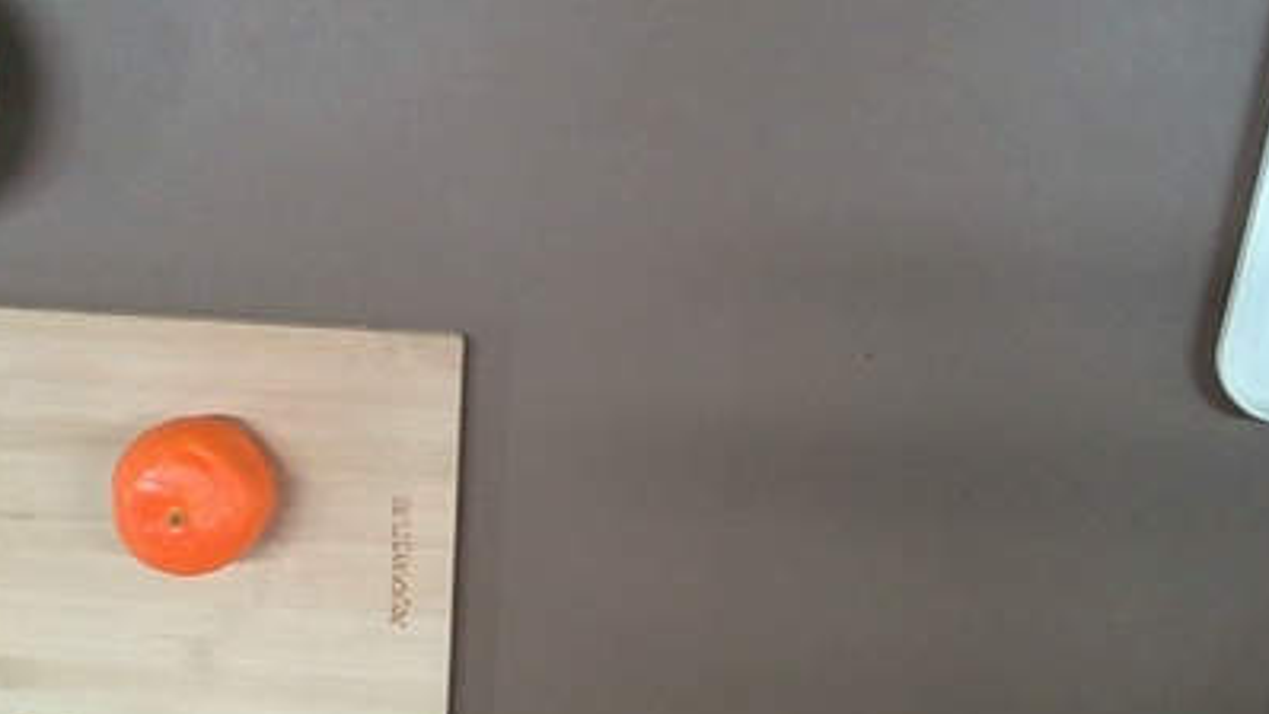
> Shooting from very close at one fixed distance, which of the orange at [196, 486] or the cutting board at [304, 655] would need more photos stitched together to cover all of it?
the cutting board
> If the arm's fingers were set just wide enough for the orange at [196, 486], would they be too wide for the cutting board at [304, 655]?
no
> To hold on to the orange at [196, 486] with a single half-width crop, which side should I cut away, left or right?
right
